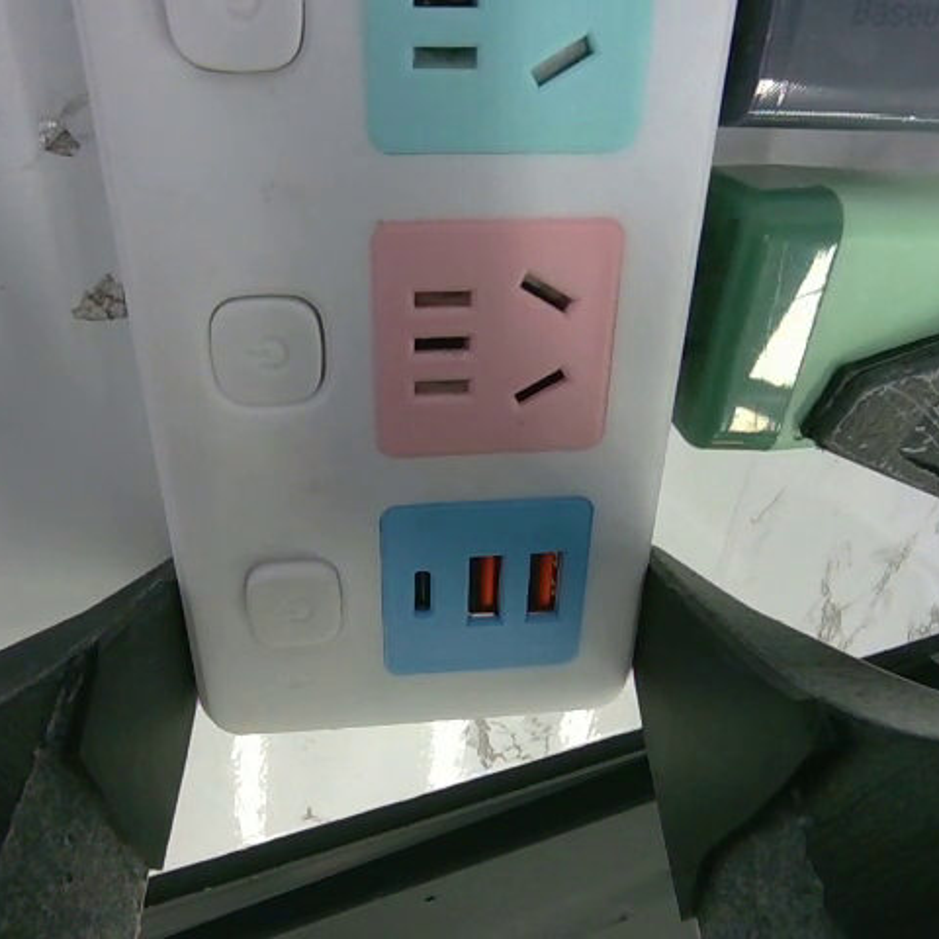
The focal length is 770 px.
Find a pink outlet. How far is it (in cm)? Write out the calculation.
Position in the image: (490, 312)
Endpoints: (374, 339), (613, 335)
Apparent span = sqrt((613 - 374)^2 + (339 - 335)^2) = 239 px
True span: about 3.3 cm
Depth = focal length * true span / apparent span = 770 * 3.3 / 239 = 10.6 cm
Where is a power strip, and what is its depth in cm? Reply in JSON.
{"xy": [407, 220], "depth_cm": 9.6}
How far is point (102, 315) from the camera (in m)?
0.124
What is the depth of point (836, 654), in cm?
9.5
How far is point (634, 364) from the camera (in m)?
0.109
